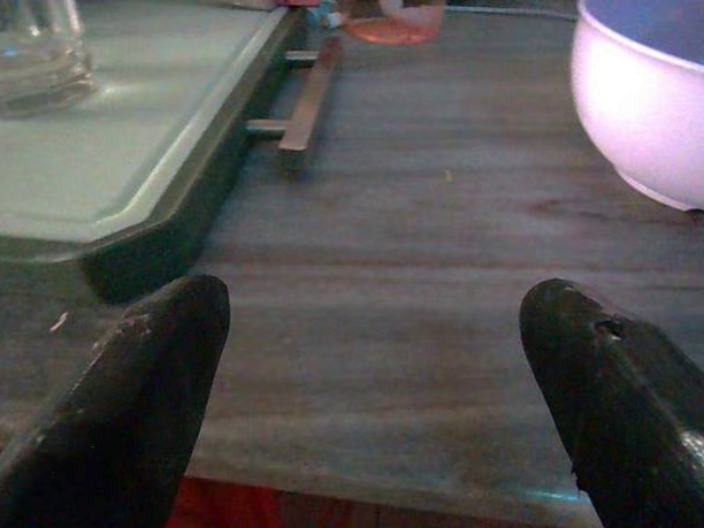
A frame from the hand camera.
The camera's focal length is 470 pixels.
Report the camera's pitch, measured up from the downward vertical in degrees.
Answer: 46°.
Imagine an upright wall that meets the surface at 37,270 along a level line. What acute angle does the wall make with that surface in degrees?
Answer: 8°.
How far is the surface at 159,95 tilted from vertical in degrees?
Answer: 89°.
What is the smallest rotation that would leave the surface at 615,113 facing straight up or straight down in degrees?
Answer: 73°.
